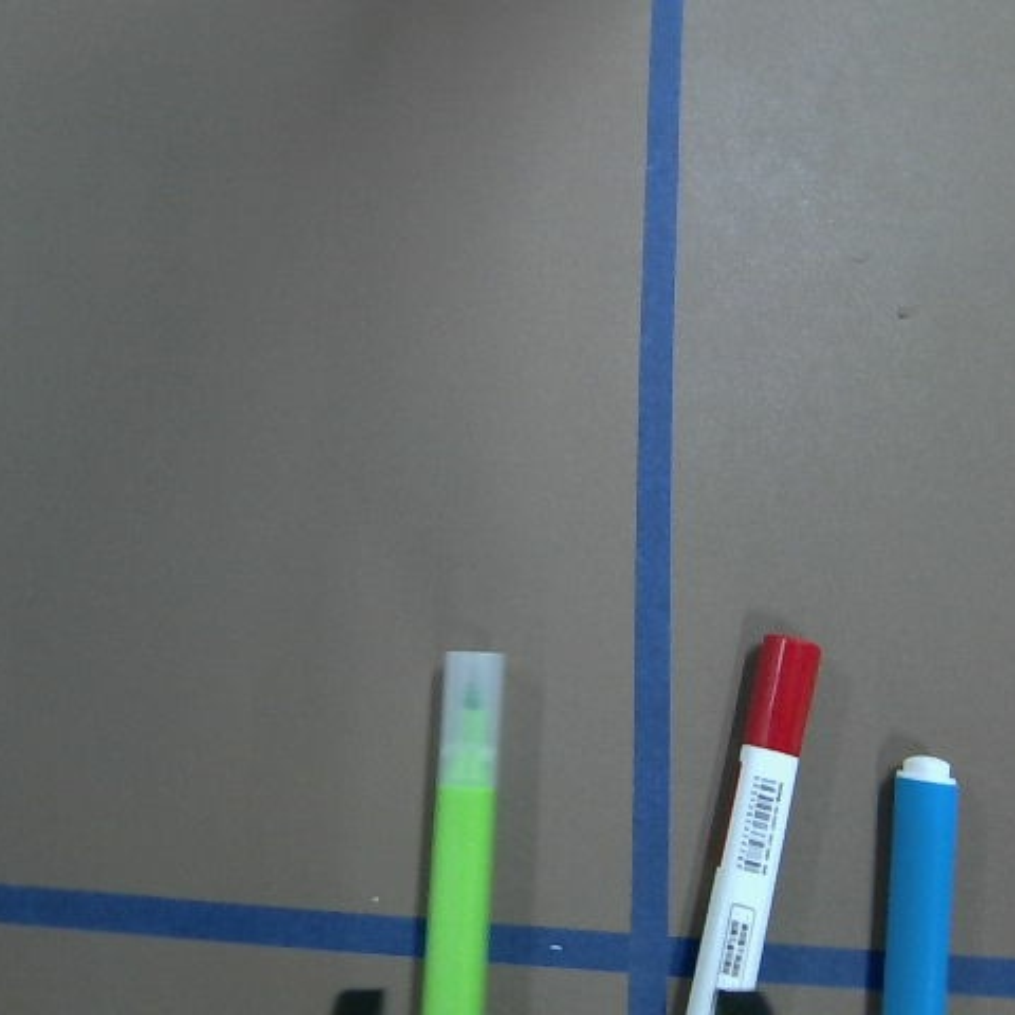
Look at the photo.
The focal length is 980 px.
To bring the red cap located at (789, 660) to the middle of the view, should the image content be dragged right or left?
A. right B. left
B
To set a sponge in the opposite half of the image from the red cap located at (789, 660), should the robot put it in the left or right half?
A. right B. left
B
